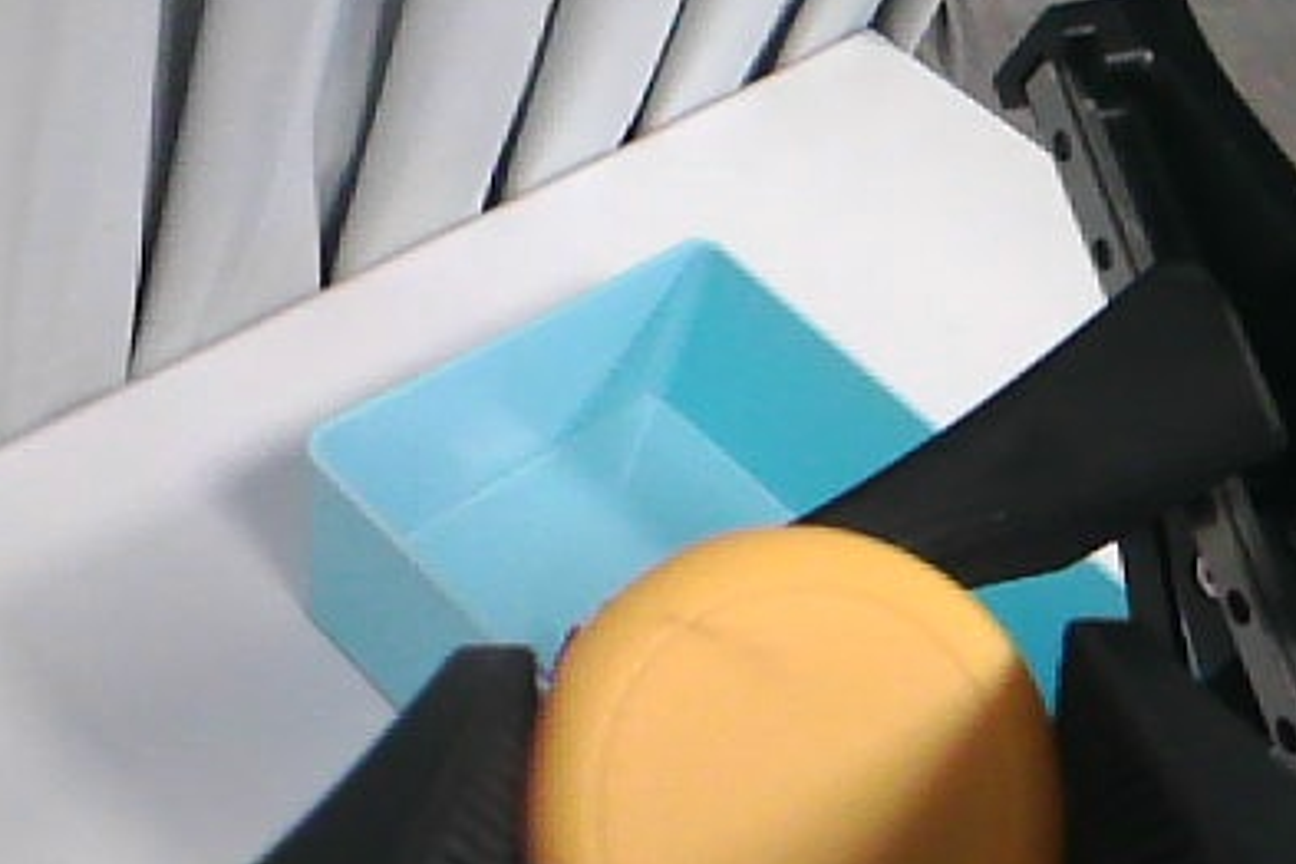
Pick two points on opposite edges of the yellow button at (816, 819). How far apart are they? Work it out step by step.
Actual size ≈ 3.5 cm
Edges: (532, 819), (1060, 819)
Apparent size = 1060 - 532 = 528 px
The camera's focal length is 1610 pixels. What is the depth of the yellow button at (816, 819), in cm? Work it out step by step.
Distance from the camera = focal length * actual size / apparent size = 1610 * 3.5 / 528 = 10.7 cm
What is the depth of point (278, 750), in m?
0.634
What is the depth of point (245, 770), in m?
0.625
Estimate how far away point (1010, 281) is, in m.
1.000
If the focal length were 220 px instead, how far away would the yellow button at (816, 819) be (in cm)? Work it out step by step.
Distance from the camera = focal length * actual size / apparent size = 220 * 3.5 / 528 = 1.5 cm
